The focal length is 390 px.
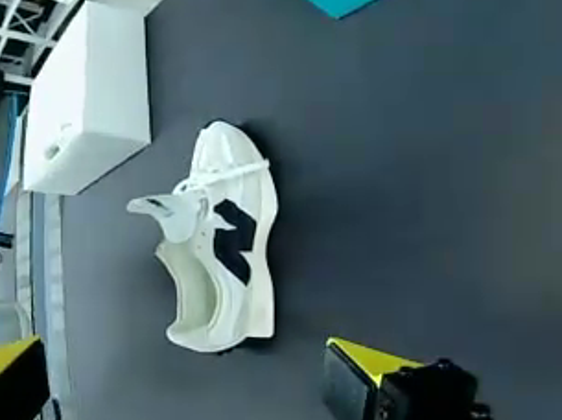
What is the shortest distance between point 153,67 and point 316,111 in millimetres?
401

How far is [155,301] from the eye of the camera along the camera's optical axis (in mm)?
628

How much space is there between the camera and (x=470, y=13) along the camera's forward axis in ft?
1.084

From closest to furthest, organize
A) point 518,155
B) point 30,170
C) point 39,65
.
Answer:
1. point 518,155
2. point 30,170
3. point 39,65

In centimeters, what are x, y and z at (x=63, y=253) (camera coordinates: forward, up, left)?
(91.8, -12.1, 57.8)

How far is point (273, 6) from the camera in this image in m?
0.500

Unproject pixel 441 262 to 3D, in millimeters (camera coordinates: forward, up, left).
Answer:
(349, -49, -157)

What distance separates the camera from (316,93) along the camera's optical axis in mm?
452

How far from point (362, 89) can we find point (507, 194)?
0.195m

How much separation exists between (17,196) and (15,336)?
60.6 centimetres

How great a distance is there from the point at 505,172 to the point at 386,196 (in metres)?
0.129

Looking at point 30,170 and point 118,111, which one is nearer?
point 118,111

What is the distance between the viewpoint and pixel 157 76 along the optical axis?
676 mm

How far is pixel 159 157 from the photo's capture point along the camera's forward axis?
2.134ft

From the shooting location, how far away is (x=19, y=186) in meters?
1.335

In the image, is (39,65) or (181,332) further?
(39,65)

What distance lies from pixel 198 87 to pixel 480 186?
1.480 feet

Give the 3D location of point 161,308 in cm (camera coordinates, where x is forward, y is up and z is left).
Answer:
(61.4, -16.8, 19.6)

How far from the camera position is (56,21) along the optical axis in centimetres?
334.3

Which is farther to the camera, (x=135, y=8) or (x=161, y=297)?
(x=135, y=8)

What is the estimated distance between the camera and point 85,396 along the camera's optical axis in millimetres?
794

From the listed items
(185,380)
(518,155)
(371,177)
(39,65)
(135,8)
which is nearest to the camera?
(518,155)

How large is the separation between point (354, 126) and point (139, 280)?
47.5 cm
